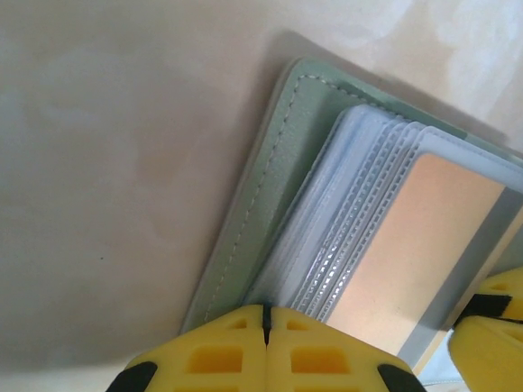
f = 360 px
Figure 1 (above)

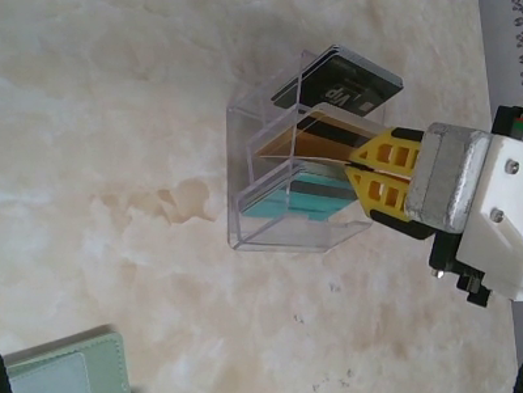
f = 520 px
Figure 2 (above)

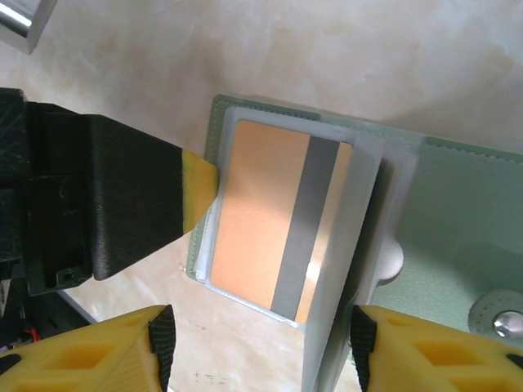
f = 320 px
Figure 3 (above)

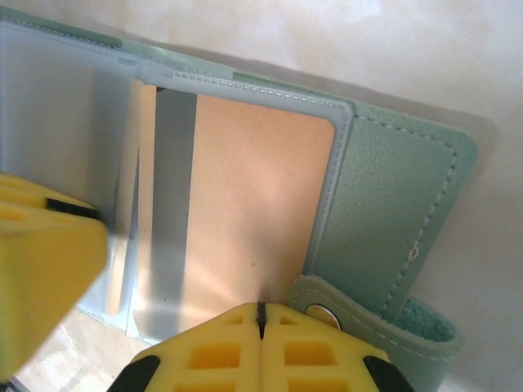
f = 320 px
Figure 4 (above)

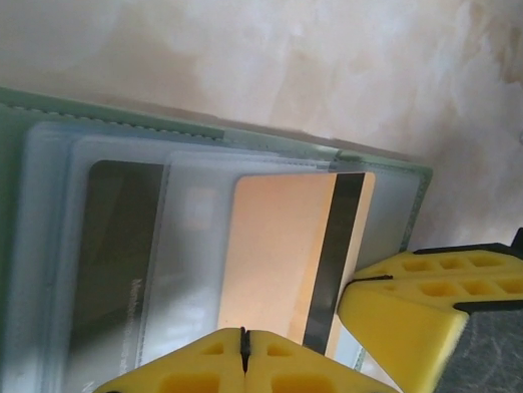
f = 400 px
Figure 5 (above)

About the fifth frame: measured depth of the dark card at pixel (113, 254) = 3.5 inches.
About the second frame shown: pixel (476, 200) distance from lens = 8.0 inches.
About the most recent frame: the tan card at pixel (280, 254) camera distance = 4.8 inches.
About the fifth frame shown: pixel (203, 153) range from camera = 3.8 inches.
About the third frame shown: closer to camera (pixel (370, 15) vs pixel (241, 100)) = Pixel (370, 15).
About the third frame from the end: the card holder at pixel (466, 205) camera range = 4.7 inches.
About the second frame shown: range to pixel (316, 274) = 15.7 inches.
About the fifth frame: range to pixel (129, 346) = 3.9 inches.
